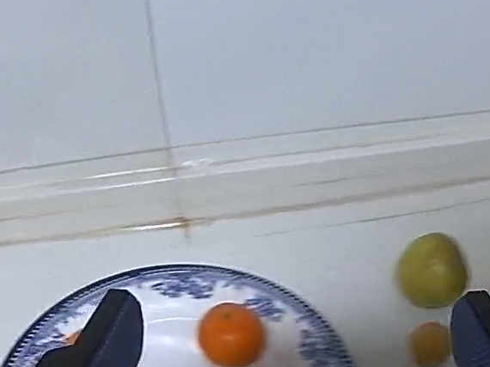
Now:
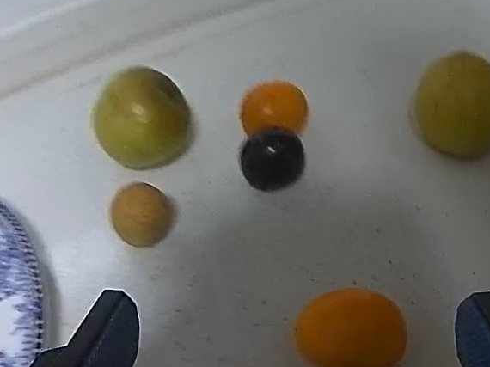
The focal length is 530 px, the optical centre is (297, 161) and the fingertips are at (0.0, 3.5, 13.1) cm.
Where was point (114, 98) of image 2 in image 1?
[421, 255]
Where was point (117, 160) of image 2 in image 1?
[408, 298]
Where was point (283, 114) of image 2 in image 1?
out of view
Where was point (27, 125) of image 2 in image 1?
[316, 243]
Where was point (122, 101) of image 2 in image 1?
[428, 259]
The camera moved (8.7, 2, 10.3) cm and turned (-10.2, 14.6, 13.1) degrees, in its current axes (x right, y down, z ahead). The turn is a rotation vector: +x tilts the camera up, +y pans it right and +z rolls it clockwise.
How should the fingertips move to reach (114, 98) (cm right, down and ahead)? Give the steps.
Same point in image 1: (421, 255)
Lens distortion: too large to triangulate
Estimated depth ≈ 23.6 cm
Right of the camera ≈ -8.5 cm
Down from the camera ≈ -2.9 cm
Offset = (right, down, depth) − fingertips = (-8.5, -2.9, 23.6) − (0.0, 3.5, 13.1) = (-8.5, -6.4, 10.5) cm
Between the fingers? no
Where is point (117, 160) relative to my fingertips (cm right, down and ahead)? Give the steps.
Same point in image 1: (408, 298)
Lens distortion: too large to triangulate
Estimated depth ≈ 24.7 cm
Right of the camera ≈ -8.7 cm
Down from the camera ≈ 0.0 cm
Offset = (right, down, depth) − fingertips = (-8.7, 0.0, 24.7) − (0.0, 3.5, 13.1) = (-8.7, -3.5, 11.6) cm
Between the fingers? no
